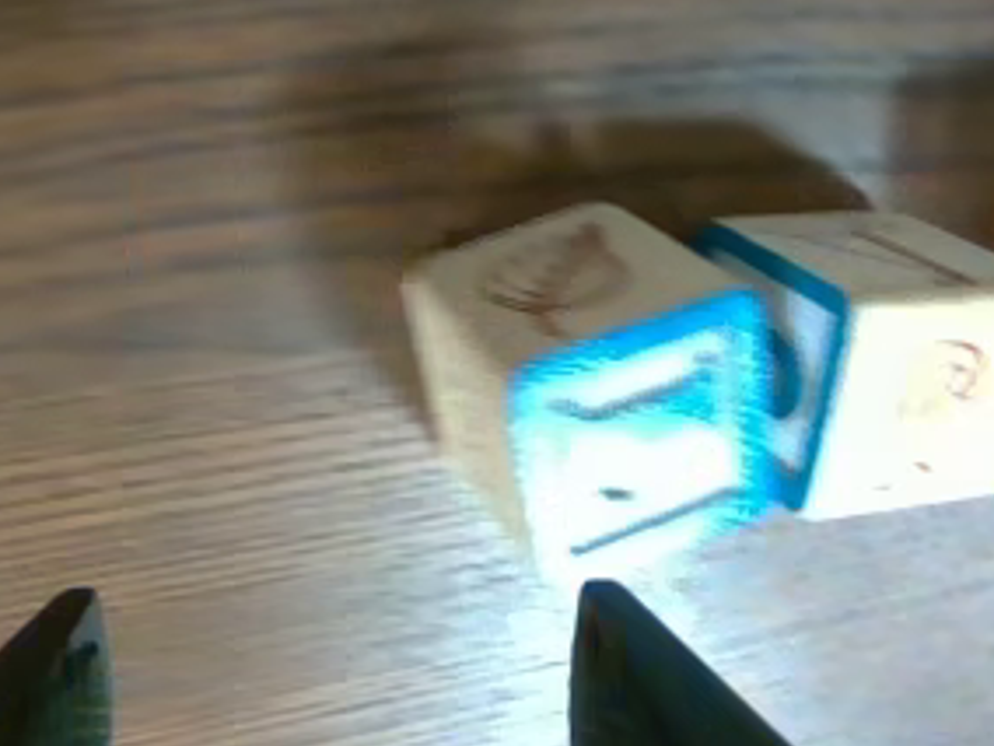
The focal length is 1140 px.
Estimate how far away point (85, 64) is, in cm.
12.4
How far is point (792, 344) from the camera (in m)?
0.135
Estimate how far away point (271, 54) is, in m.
0.130
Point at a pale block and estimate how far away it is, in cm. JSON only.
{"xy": [911, 313], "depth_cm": 12.8}
